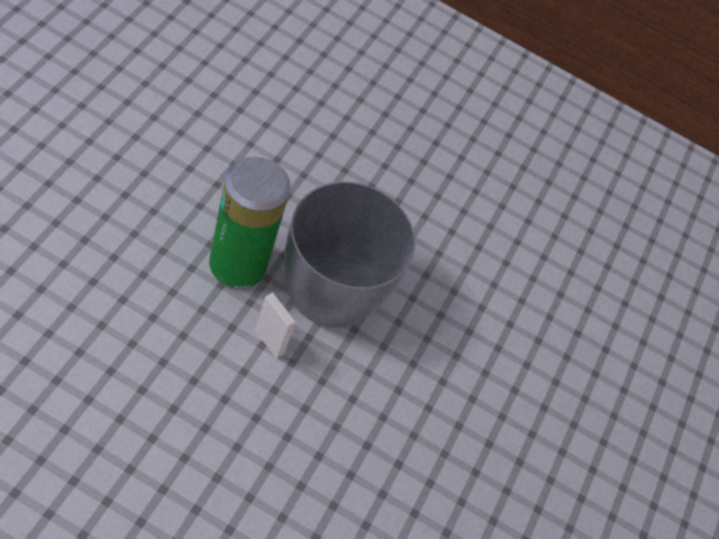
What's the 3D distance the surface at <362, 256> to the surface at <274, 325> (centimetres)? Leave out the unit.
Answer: 13.6
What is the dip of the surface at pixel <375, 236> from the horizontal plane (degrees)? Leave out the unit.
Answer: 82
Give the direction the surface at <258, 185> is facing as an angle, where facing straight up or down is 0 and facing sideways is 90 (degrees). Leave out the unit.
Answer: 0
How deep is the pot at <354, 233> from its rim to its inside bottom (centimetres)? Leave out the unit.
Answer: 8.5
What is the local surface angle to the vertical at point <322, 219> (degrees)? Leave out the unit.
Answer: 8
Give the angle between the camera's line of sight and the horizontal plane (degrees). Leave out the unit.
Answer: 56
